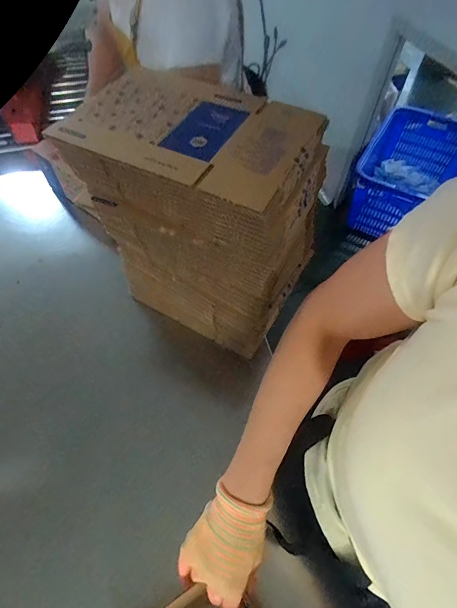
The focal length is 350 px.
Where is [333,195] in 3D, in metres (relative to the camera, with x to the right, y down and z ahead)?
(0.562, -0.581, 1.854)

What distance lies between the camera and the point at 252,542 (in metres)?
0.37

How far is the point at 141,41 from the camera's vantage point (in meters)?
0.65

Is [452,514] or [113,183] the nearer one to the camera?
[452,514]

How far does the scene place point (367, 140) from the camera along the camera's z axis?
65.23 inches

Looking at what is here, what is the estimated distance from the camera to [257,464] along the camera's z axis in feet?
1.25

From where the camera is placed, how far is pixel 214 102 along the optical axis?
0.48m

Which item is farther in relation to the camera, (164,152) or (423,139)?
(423,139)

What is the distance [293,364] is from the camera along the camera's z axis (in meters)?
0.37

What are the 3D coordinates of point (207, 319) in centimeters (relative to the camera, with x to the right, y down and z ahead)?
(-4.2, 3.1, 68.4)

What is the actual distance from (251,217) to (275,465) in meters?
0.28

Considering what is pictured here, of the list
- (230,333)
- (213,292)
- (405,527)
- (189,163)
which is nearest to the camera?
(405,527)

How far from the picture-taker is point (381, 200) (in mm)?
1620

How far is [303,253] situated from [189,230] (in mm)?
251

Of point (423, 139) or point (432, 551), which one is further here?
point (423, 139)

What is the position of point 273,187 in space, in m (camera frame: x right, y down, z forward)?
(0.051, -0.133, 0.393)

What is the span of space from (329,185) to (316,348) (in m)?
1.69

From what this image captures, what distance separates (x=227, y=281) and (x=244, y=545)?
0.35 m

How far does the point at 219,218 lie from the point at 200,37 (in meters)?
0.42

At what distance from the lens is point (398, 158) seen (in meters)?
1.97

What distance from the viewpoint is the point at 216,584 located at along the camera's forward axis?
366mm

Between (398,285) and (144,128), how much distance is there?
0.39 metres

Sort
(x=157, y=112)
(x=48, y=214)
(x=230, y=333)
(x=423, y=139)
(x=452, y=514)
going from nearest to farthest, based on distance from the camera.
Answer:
1. (x=452, y=514)
2. (x=157, y=112)
3. (x=230, y=333)
4. (x=48, y=214)
5. (x=423, y=139)
